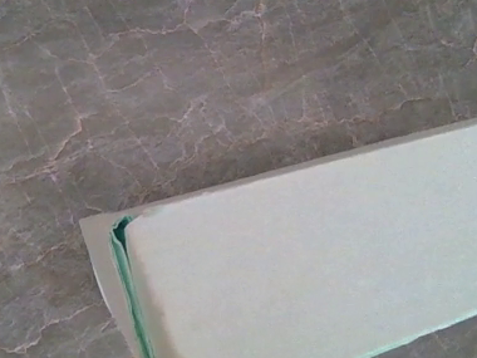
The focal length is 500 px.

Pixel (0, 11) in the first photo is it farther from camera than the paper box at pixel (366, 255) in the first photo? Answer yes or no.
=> yes
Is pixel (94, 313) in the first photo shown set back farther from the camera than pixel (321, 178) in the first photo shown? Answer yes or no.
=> yes
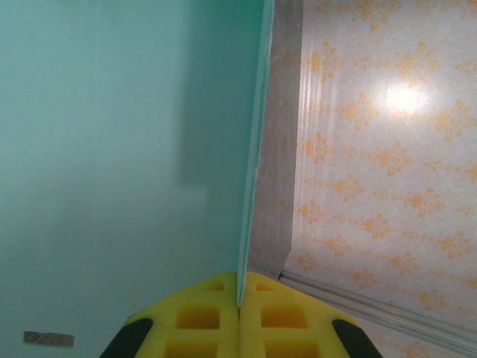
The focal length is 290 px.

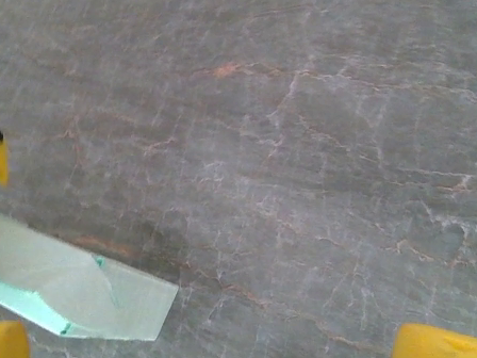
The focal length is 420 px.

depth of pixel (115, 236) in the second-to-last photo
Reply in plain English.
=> 10.9 cm, roughly.
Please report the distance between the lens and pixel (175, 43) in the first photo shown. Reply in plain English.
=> Its depth is about 20.0 cm.
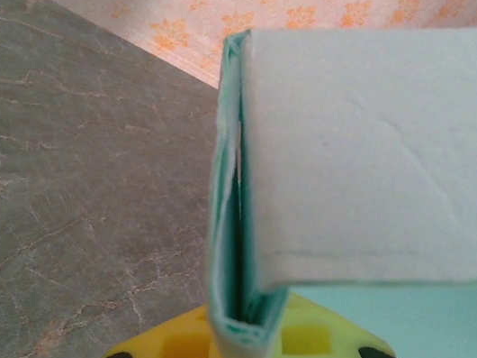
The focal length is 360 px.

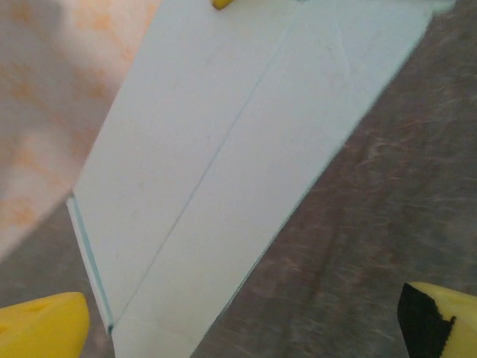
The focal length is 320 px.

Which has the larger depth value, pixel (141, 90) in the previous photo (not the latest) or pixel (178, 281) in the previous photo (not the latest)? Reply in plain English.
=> Pixel (141, 90) in the previous photo (not the latest) is more distant.
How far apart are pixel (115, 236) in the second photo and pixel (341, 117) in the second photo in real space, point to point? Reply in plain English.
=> approx 43.2 cm
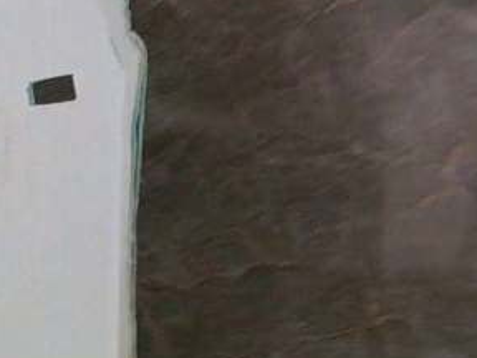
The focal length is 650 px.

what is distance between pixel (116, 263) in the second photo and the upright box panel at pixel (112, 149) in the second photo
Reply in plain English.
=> Straight line: 4.3 cm.
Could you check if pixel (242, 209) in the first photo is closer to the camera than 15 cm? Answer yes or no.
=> yes
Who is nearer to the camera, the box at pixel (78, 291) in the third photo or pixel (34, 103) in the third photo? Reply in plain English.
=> The closer one is the box at pixel (78, 291) in the third photo.
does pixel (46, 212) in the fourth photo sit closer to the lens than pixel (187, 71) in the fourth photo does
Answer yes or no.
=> yes
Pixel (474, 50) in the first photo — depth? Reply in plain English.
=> Its depth is about 25.2 cm.
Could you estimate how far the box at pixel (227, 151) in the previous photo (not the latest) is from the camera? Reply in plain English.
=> Close to 10.5 cm.
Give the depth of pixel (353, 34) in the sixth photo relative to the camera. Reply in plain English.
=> Pixel (353, 34) in the sixth photo sits about 13.9 cm away.
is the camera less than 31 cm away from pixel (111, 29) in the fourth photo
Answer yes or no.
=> no
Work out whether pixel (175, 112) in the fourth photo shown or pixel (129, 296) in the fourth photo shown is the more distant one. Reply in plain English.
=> Pixel (175, 112) in the fourth photo shown lies farther out.
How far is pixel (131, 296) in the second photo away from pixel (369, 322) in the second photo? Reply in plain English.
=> Close to 63.4 cm.
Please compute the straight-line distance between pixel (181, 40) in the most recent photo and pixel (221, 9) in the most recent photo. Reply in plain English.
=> Around 1.2 cm.
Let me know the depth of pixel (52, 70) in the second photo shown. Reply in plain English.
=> Depth: 10.0 cm.
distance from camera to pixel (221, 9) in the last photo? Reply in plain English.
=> It's about 15.1 cm away.
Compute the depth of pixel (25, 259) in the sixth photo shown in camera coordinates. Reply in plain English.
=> The depth is 15.9 cm.
